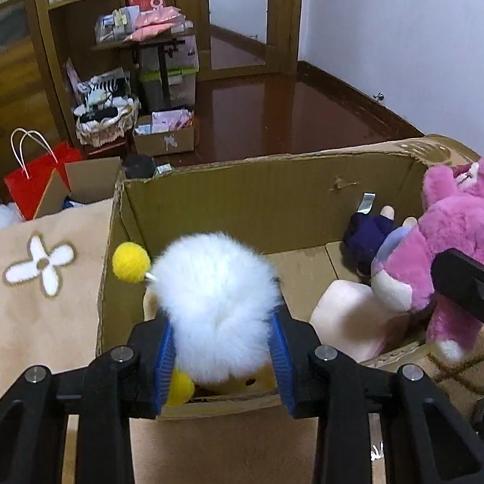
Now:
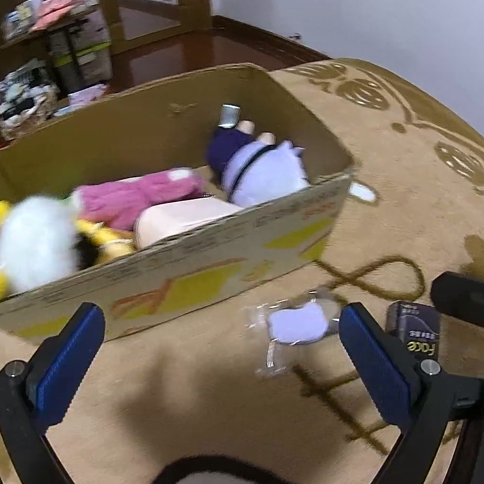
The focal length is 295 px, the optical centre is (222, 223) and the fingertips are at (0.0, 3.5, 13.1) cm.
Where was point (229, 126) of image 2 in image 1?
[367, 212]
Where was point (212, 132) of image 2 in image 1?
[351, 215]
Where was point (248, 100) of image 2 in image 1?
[397, 188]
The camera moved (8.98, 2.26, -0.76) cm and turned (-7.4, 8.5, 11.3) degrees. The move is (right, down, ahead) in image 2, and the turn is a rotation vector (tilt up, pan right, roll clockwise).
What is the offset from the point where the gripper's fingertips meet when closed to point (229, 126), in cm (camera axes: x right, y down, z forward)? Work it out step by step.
In image 1: (367, 212)
Lens distortion: too large to triangulate
Depth by eye ~ 25.3 cm
Right of the camera ~ 0.7 cm
Down from the camera ~ -8.6 cm
From the fingertips = (right, down, depth) - fingertips = (0.7, -8.6, 25.3) - (0.0, 3.5, 13.1) = (0.7, -12.1, 12.2) cm
Between the fingers? no
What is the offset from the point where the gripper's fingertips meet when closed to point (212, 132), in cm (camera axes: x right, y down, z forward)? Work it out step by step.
In image 1: (351, 215)
Lens distortion: too large to triangulate
Depth by eye ~ 26.5 cm
Right of the camera ~ -0.9 cm
Down from the camera ~ -8.5 cm
From the fingertips = (right, down, depth) - fingertips = (-0.9, -8.5, 26.5) - (0.0, 3.5, 13.1) = (-0.9, -12.0, 13.4) cm
Between the fingers? no
